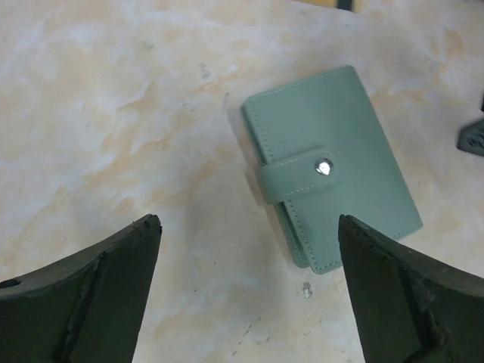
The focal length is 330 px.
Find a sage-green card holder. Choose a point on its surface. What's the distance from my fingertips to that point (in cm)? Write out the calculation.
Where the fingertips would meet: pixel (248, 224), depth ≈ 14.9 cm
Sage-green card holder: pixel (330, 175), depth ≈ 17.9 cm
Forward = object depth - fingertip depth = 17.9 - 14.9 = 3.0 cm
Right of the fingertips ≈ 4.5 cm
Down from the fingertips ≈ -2.2 cm
Total distance = sqrt(forward^2 + right^2 + down^2) = sqrt(3.0^2 + 4.5^2 + (-2.2)^2) = 5.8 cm
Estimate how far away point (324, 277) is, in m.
0.192
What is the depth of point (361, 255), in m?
0.119
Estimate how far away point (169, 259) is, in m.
0.184
